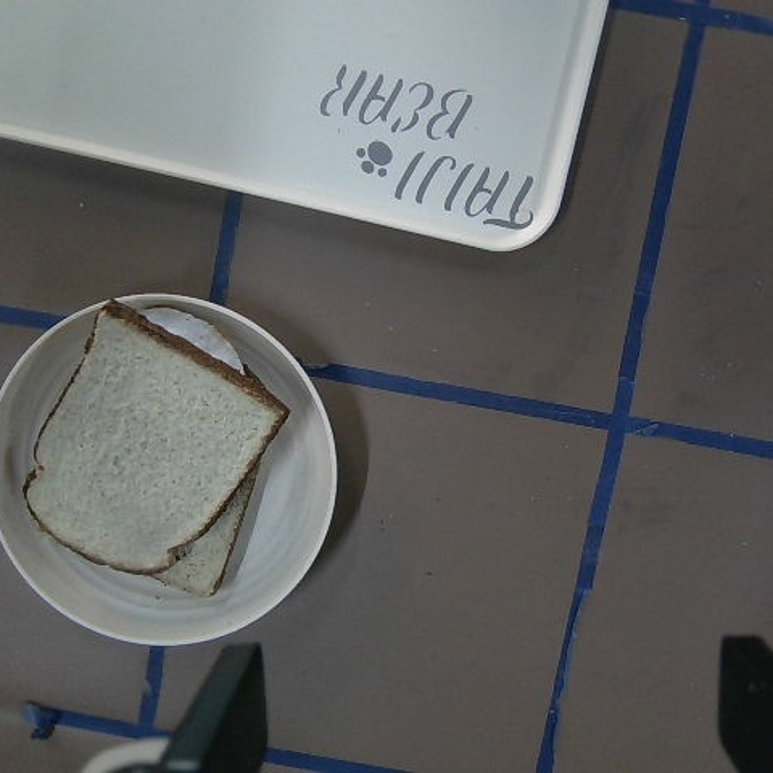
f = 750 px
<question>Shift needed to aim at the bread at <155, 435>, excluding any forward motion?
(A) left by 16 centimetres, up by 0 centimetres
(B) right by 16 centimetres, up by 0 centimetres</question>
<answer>A</answer>
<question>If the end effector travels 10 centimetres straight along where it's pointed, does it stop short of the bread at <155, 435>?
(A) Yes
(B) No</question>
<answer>A</answer>
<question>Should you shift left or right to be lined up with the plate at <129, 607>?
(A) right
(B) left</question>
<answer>B</answer>
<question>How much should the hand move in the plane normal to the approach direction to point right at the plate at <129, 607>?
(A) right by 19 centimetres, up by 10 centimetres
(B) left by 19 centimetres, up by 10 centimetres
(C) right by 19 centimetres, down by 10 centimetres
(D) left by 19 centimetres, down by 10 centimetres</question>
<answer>D</answer>
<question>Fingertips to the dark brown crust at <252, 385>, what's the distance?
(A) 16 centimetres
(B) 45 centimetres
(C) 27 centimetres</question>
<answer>C</answer>
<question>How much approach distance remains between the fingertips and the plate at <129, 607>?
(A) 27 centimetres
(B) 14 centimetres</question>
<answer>A</answer>
